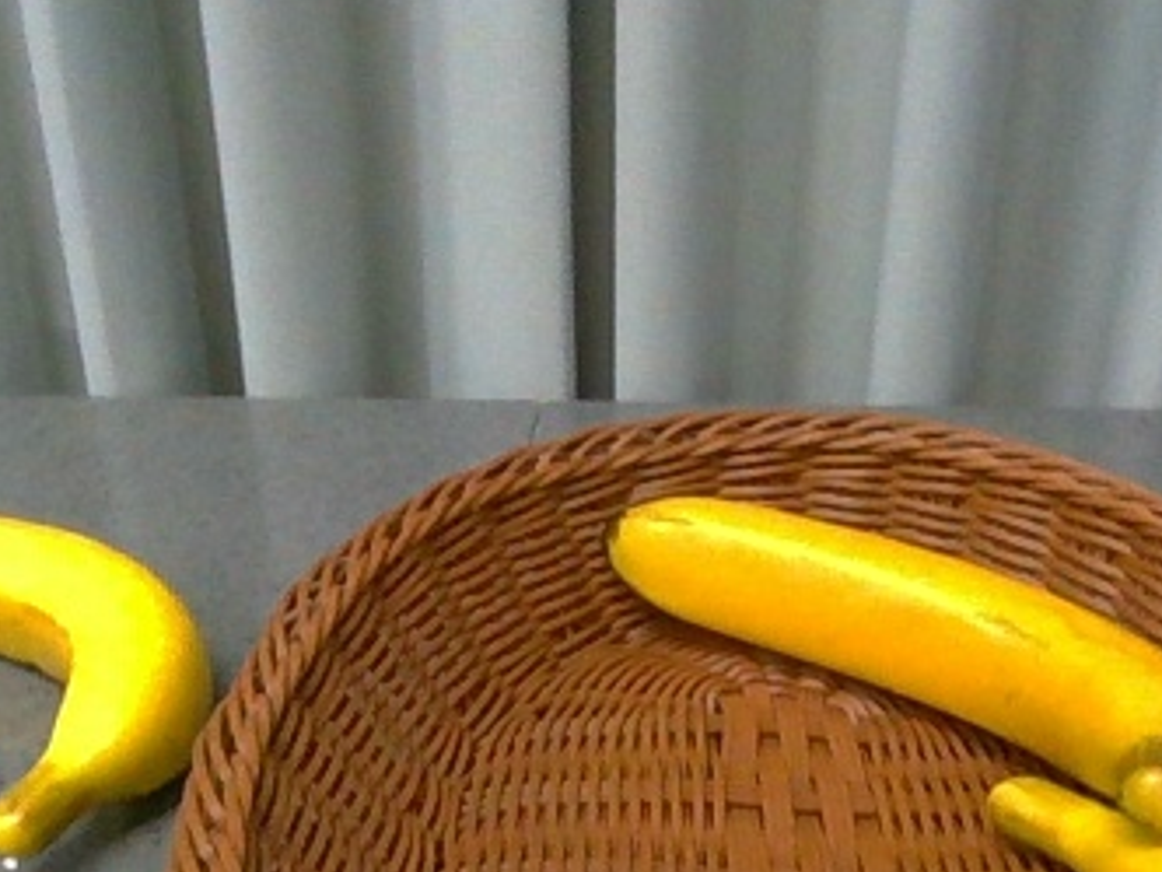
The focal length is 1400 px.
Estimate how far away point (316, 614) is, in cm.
33.7
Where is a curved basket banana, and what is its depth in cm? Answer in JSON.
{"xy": [880, 607], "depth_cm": 37.4}
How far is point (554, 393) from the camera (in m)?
0.642
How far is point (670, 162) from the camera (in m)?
0.581
